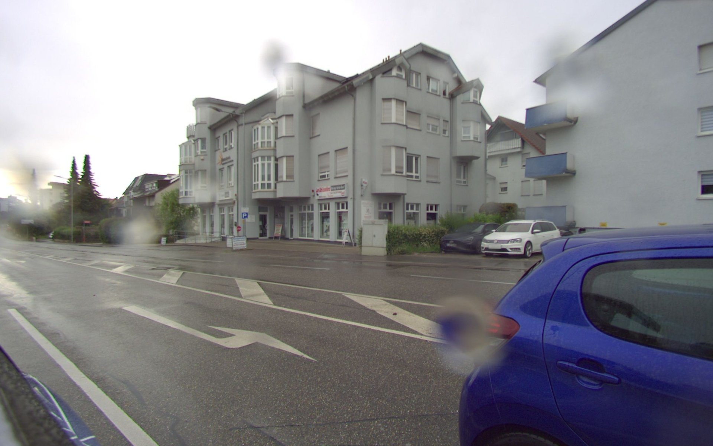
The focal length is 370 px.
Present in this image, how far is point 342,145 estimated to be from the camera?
75.6 feet

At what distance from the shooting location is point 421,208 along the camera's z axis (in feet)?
83.5

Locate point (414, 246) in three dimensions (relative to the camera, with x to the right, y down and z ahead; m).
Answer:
(2.99, 1.14, 17.51)

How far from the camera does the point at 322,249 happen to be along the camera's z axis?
21224mm

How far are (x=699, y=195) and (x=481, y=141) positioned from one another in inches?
616

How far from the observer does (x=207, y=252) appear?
23.0 meters

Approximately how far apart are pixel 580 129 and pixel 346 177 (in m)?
12.8

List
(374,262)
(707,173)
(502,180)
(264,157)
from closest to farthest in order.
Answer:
(374,262) < (707,173) < (264,157) < (502,180)

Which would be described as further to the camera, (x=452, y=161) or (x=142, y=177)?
(x=142, y=177)

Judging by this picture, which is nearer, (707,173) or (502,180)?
(707,173)

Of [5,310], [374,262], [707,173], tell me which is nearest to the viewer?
[5,310]

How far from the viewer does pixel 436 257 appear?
1592 cm

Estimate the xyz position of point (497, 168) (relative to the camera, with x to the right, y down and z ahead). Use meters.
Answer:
(15.93, -5.65, 40.31)

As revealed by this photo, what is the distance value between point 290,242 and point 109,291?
1821 cm

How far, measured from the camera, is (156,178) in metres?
73.1

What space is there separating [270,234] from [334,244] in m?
8.26

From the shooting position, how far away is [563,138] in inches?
786

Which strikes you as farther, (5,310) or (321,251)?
(321,251)

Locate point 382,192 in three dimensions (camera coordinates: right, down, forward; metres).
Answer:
(1.91, -1.72, 22.25)

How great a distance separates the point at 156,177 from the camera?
7317 cm

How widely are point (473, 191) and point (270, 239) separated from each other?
16.6 metres

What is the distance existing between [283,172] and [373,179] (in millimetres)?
7101

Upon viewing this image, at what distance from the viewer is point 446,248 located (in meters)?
16.7
